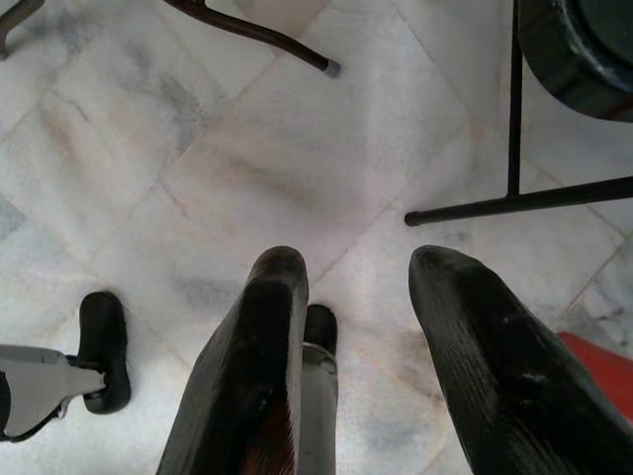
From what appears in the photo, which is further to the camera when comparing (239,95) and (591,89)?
(239,95)

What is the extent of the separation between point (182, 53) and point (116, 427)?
637 millimetres

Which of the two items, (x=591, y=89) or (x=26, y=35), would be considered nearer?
(x=591, y=89)

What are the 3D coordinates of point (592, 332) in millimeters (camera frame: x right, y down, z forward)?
(440, 156, 639)

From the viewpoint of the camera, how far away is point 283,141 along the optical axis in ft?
2.219

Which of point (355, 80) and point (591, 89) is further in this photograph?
point (355, 80)

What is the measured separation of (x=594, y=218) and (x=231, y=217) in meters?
0.597

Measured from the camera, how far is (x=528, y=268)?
0.648 metres

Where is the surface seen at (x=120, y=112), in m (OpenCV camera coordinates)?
(-0.346, -0.213, 0.695)

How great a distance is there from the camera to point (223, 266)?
66.1 cm

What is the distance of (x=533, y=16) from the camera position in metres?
0.269

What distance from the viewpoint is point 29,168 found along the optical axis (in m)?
0.696

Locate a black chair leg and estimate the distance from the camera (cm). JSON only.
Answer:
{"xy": [514, 203], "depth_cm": 48.5}

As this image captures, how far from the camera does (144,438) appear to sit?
2.097ft

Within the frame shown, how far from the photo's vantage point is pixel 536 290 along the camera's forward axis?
645mm

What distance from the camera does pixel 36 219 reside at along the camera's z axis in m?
0.686

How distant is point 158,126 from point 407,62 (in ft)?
1.450

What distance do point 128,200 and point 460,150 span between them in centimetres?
56.7
